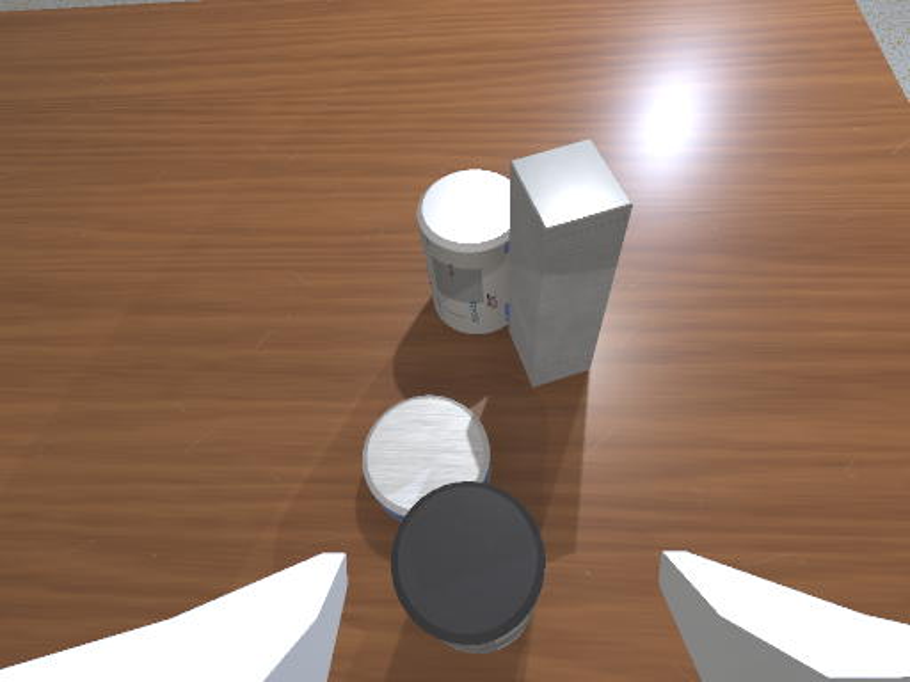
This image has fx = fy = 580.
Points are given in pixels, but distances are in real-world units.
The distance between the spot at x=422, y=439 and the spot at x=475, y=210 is 6.1 in.
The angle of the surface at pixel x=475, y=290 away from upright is 0 degrees.
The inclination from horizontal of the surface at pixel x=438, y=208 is 0 degrees.
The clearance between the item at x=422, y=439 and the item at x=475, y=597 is 0.2 in.
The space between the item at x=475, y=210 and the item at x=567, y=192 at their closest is 0.2 in.
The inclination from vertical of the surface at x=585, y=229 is 0 degrees.
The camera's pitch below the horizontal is 59 degrees.
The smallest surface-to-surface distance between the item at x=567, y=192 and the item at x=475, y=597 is 4.3 in.
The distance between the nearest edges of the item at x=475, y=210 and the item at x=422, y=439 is 2.7 in.
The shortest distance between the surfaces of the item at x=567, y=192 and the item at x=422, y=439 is 2.1 in.
